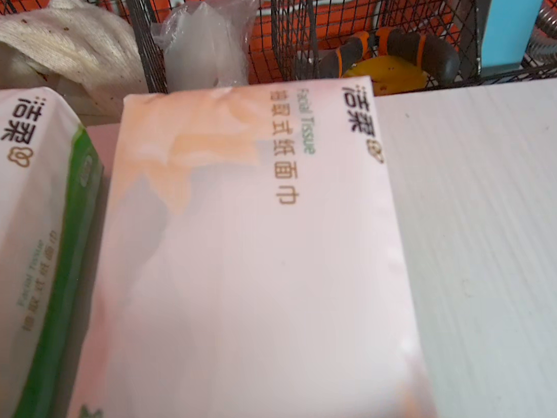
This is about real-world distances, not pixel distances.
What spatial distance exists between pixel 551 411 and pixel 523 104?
0.139m

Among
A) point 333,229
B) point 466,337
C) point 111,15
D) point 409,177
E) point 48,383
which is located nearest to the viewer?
point 333,229

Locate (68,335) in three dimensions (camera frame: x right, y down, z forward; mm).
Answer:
(-82, 46, 124)

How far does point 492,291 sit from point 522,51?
22.6 centimetres

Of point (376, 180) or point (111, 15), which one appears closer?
point (376, 180)

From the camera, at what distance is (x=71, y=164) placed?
0.134m

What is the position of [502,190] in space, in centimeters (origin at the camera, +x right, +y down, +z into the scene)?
(9.9, -0.7, 16.7)

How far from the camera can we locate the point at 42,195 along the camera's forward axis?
0.374 ft

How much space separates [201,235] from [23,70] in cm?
20.7

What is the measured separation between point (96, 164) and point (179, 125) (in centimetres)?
8.1

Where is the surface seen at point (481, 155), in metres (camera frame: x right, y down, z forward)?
(0.096, -0.023, 0.177)

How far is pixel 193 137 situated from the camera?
9.2 cm

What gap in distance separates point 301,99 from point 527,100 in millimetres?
157

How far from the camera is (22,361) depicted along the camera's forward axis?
3.82 inches

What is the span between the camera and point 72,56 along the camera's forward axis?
7.92 inches

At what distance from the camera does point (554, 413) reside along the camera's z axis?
12.1cm

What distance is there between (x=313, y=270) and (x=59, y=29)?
0.213m

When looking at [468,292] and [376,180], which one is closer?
[376,180]

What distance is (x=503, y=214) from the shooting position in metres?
0.160

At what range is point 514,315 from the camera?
13.7 centimetres

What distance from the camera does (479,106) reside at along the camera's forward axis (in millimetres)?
194

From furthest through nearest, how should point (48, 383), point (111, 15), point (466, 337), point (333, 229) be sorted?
point (111, 15)
point (466, 337)
point (48, 383)
point (333, 229)
